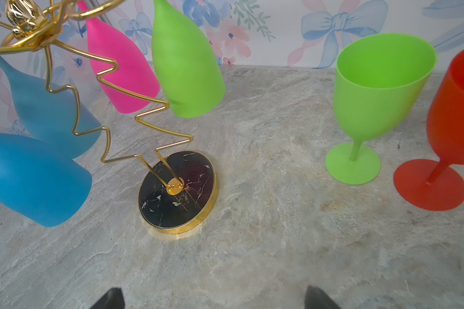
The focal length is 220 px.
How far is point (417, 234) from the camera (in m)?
0.279
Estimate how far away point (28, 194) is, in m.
0.239
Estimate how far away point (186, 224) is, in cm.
36.4
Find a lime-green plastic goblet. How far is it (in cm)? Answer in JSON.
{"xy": [385, 65], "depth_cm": 25.4}
